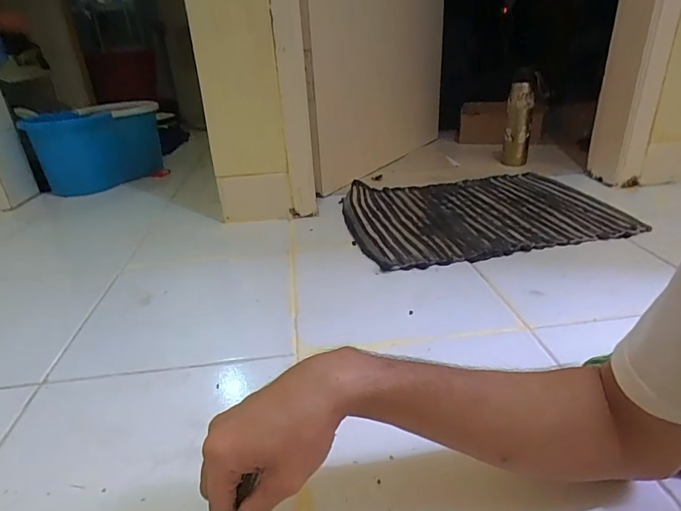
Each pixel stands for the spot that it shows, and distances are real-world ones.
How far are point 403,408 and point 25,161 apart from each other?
4.115 feet

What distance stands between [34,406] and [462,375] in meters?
0.459

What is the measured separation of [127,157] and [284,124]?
0.611m

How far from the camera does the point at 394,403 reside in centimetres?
29.6

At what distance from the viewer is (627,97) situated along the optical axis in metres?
1.004

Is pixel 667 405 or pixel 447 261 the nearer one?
pixel 667 405

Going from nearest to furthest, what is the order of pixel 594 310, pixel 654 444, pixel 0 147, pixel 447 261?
1. pixel 654 444
2. pixel 594 310
3. pixel 447 261
4. pixel 0 147

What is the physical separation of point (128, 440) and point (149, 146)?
111.4 cm

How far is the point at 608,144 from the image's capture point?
1056 millimetres

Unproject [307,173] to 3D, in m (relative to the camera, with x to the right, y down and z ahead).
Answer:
(-0.092, -0.229, 1.219)

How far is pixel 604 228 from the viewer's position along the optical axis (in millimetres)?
818

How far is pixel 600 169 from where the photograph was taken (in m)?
1.063

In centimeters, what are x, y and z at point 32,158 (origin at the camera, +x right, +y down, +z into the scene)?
(-83.5, -26.3, 118.6)

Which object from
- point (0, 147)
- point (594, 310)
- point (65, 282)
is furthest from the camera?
point (0, 147)

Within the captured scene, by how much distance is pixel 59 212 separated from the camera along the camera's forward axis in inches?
37.37

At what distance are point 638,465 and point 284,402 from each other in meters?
0.279

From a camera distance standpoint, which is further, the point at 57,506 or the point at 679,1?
the point at 679,1

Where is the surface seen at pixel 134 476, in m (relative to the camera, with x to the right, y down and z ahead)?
(-0.188, 0.203, 0.400)

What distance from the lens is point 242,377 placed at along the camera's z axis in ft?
1.644

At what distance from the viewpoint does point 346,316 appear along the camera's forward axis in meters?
0.605

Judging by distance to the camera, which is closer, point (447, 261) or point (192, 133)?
point (447, 261)

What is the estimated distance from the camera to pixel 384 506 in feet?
1.199

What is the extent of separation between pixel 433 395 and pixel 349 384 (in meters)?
0.062
